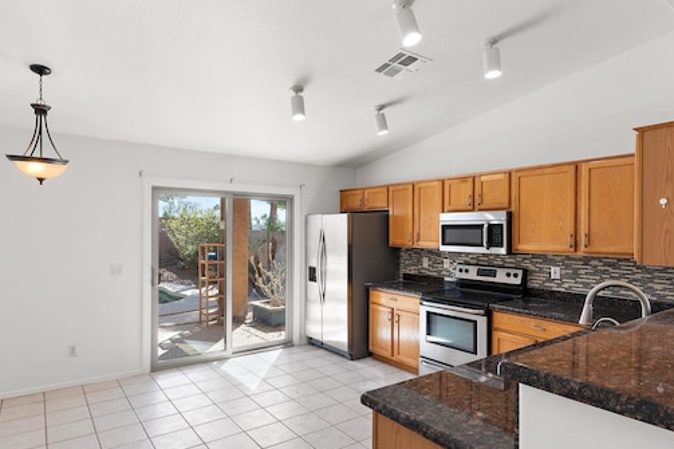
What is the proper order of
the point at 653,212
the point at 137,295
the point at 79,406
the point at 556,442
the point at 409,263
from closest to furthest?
1. the point at 556,442
2. the point at 653,212
3. the point at 79,406
4. the point at 137,295
5. the point at 409,263

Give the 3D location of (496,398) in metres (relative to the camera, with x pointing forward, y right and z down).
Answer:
(1.38, 0.53, 0.58)

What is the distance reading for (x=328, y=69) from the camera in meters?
3.08

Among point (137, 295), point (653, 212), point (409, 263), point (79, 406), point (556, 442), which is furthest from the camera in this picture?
point (409, 263)

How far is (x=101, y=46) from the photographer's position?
2497 mm

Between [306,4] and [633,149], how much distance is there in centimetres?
283

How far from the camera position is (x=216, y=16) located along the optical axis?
2.33 metres

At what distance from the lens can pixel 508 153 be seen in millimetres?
4146

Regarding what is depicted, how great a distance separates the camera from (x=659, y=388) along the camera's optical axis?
26.6 inches

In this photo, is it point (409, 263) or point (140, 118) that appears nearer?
point (140, 118)

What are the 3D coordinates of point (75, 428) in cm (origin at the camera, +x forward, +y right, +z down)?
(312, -202, 157)

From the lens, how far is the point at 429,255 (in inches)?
192

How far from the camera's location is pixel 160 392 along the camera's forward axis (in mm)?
3822

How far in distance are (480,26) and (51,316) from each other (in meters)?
4.34

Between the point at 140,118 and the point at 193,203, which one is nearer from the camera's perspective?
the point at 140,118

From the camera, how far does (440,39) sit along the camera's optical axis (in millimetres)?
2820

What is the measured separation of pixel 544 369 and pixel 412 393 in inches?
28.3

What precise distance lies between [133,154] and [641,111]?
4.61m

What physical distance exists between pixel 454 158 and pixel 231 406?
340 cm

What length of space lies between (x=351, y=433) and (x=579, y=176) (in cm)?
270

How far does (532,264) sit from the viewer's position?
3913 millimetres

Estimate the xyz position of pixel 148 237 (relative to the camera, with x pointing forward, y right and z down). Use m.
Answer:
(4.27, -1.99, 0.14)

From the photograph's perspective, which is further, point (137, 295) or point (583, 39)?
point (137, 295)
